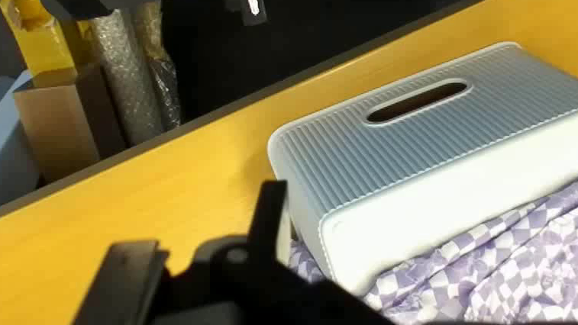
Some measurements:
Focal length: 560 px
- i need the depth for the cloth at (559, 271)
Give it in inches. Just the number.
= 17.8
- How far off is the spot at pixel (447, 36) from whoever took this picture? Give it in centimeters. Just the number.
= 55.0
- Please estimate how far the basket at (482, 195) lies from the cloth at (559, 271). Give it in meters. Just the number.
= 0.103
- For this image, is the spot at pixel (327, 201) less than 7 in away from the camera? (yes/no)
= No.
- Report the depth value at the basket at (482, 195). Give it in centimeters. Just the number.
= 42.6
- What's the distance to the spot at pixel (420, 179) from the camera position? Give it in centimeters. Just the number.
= 41.2
